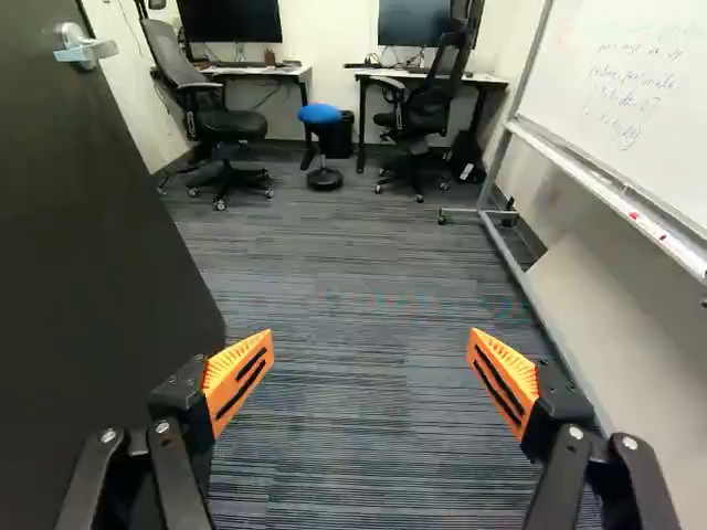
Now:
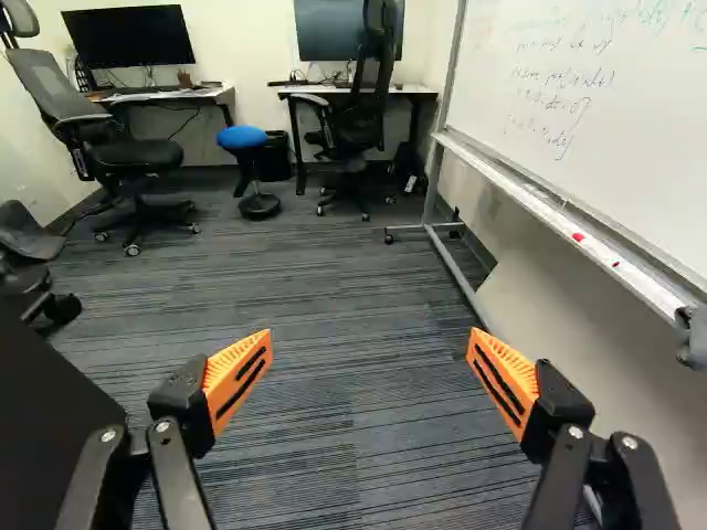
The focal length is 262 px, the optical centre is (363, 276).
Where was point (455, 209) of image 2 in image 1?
[510, 198]
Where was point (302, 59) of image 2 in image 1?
[379, 43]
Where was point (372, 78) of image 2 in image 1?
[449, 65]
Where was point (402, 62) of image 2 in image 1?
[475, 51]
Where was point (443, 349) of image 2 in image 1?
[487, 318]
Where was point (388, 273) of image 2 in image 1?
[439, 249]
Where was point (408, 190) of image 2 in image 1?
[463, 177]
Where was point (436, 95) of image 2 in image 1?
[507, 85]
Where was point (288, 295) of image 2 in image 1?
[350, 257]
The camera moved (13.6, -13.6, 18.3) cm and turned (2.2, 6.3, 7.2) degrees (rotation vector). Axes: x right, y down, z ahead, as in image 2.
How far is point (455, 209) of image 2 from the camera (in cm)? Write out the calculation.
Same point in image 1: (510, 198)
Lens distortion: small
Without the rotation = (510, 198) rotated by (-2.2, -6.3, -7.2) degrees = (463, 198)
Disparity in y = 198 - 209 = -11 px
Pixels from centre = 198 - 276 = -78 px
Depth = (focal length * move down - pixels from centre * move ahead) / disparity = (262 * (-13.6) - (-78) * 18.3) / (-11) = (-3563.2 - (-1427.4)) / (-11) = -2135.8 / (-11) = 194.2 cm
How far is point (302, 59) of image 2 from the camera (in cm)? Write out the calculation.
Same point in image 1: (379, 43)
Lens distortion: small
Without the rotation = (379, 43) rotated by (-2.2, -6.3, -7.2) degrees = (322, 61)
Disparity in x = 322 - 302 = 20 px
Pixels from centre = 322 - 363 = -41 px
Depth = (focal length * move right - pixels from centre * move ahead) / disparity = (262 * 13.6 - (-41) * 18.3) / 20 = (3563.2 - (-750.3)) / 20 = 4313.5 / 20 = 215.7 cm
